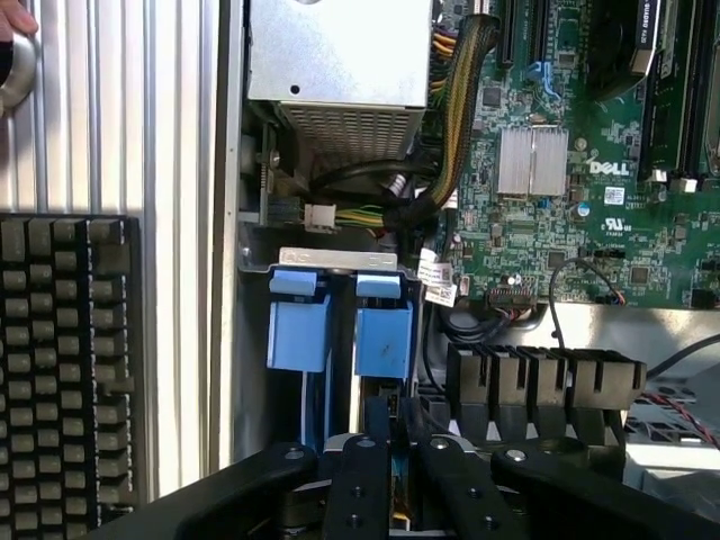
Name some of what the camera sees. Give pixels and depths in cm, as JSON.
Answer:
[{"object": "black keyboard", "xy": [68, 371], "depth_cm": 30.2}, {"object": "disk", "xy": [383, 336], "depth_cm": 17.0}]

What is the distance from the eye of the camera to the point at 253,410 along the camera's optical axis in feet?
0.67

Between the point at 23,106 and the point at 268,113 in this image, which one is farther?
the point at 23,106

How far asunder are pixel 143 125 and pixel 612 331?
0.38 metres

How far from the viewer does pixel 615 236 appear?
0.30 m

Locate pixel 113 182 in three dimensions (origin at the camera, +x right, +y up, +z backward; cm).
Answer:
(-18.4, 6.9, -32.8)

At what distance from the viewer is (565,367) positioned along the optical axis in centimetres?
23.3

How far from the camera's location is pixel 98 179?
1.074 feet

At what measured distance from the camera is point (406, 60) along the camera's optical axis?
0.498 feet

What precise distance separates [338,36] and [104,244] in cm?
23.5

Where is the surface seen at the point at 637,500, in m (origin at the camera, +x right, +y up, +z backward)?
(0.052, -0.042, -0.083)

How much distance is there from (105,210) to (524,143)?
304 millimetres

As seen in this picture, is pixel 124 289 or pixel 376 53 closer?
pixel 376 53

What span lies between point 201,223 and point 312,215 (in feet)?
0.48

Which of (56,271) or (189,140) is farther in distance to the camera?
(189,140)

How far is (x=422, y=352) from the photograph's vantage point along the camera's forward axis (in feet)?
1.04

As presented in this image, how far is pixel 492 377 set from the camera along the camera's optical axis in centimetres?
23.7

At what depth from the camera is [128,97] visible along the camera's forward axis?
323 mm
